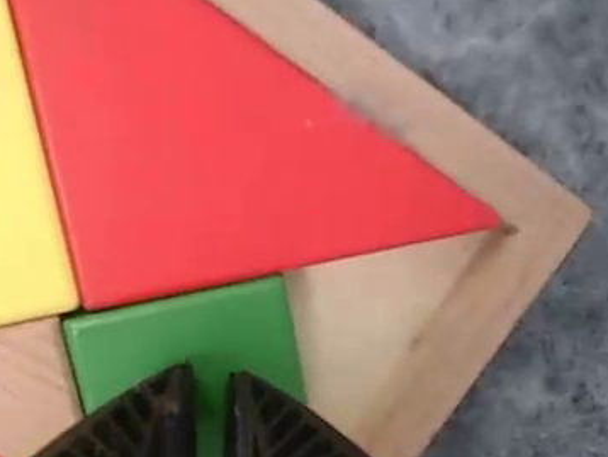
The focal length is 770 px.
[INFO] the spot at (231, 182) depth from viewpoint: 4.5 in
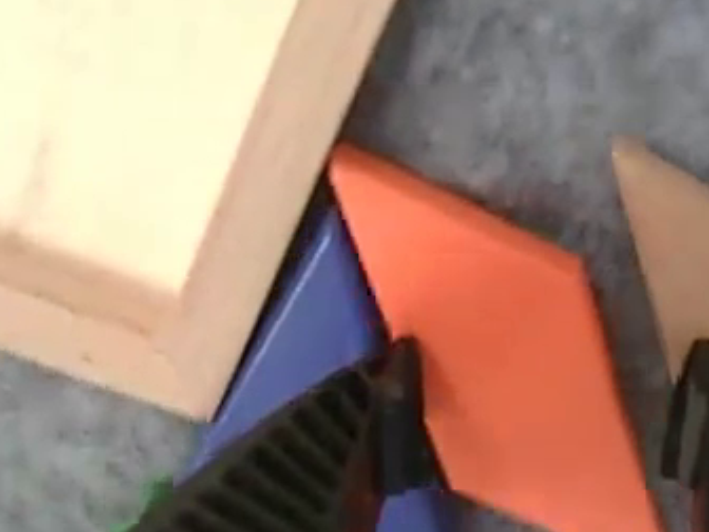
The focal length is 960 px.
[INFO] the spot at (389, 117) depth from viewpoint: 4.5 in
